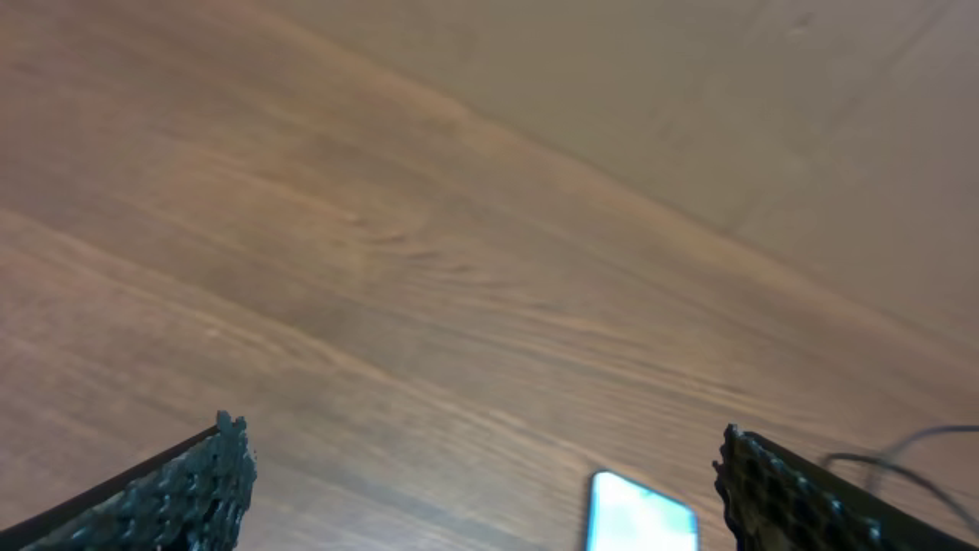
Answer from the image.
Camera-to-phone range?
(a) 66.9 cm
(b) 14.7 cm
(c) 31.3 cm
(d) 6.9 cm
c

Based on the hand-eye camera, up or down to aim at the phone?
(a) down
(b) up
a

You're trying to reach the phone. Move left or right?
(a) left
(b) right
b

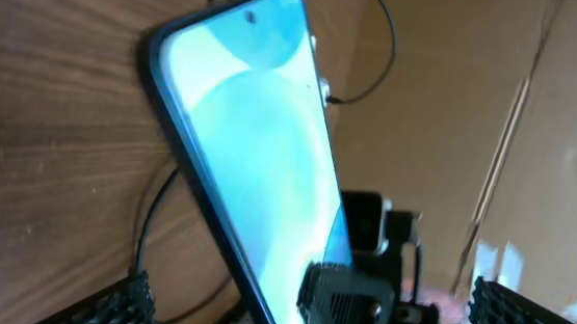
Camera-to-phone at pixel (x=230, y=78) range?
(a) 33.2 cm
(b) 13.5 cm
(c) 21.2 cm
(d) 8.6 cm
d

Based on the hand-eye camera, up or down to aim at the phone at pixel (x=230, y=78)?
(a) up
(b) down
a

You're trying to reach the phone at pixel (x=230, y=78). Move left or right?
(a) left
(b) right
a

